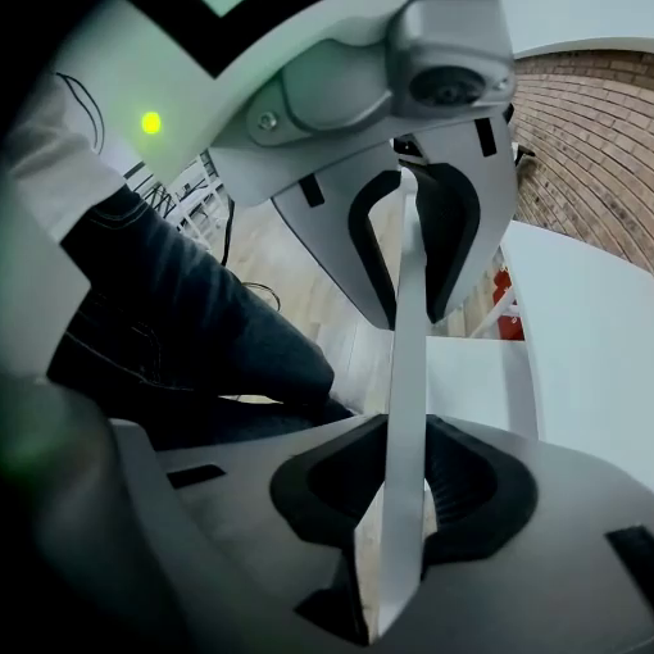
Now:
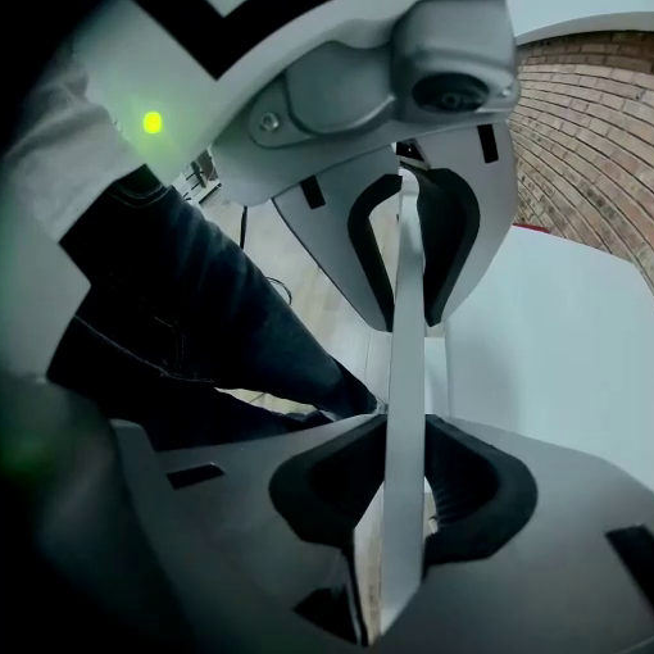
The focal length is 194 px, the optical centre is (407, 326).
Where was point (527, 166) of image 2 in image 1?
[551, 172]
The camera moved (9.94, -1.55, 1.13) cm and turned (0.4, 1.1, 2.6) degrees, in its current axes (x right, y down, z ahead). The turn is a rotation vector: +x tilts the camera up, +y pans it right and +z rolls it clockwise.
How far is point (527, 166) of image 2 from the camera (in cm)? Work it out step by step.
Same point in image 1: (551, 172)
Lens distortion: too large to triangulate
Depth by eye: about 78.1 cm
